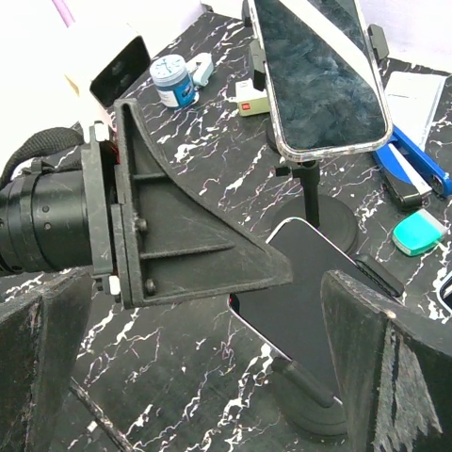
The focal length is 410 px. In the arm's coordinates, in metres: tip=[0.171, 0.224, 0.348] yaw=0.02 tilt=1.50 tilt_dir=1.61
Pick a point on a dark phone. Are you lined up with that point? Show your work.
Dark phone: at (279, 310)
Spot straight below the gripper: (298, 435)
Error right in the picture ~ 0.018 m (as if seen from straight overhead; perspective puts the point's pixel left of the landing spot)
Error up in the picture ~ 0.026 m
Picture right, in the arm's axes = (cos(yaw), sin(yaw)) = (cos(0.02), sin(0.02)) = (1.000, 0.020)
Picture up, in the arm's axes = (-sin(yaw), cos(yaw)) = (-0.020, 1.000)
Move = error right * picture right + error up * picture up = 0.018 * (1.000, 0.020) + 0.026 * (-0.020, 1.000) = (0.017, 0.026) m
Target = tip + move = (0.171, 0.224) + (0.017, 0.026) = (0.188, 0.250) m
Distance to move = sqrt(0.017**2 + 0.026**2) = 0.031 m
Lined up (within 0.02 m)? 0.031 >= 0.02, so no
